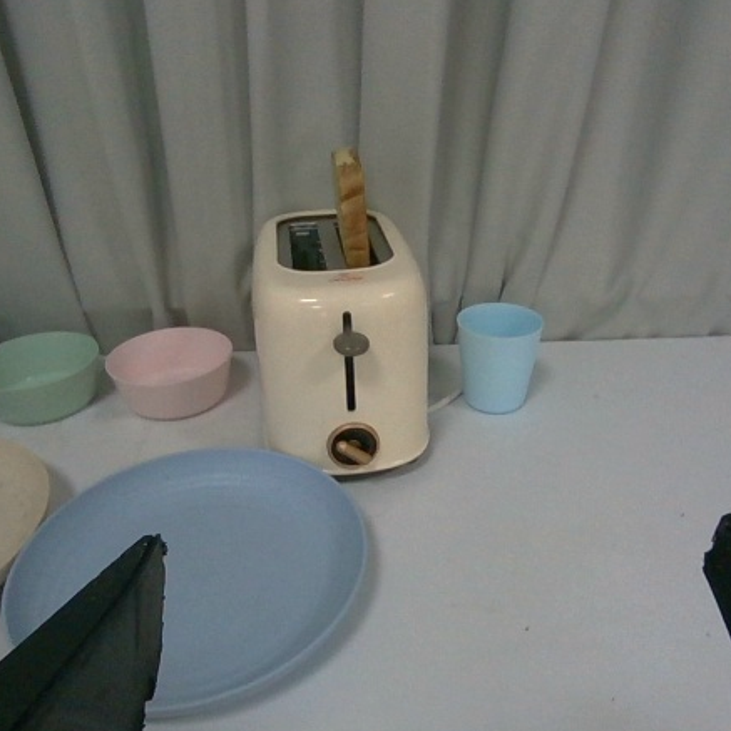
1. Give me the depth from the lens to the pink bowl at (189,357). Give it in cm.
About 68.4 centimetres
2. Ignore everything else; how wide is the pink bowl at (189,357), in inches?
About 4.4 inches
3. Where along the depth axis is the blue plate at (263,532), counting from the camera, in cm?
About 47.9 centimetres
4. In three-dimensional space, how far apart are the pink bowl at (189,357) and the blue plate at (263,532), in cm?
About 26.7 centimetres
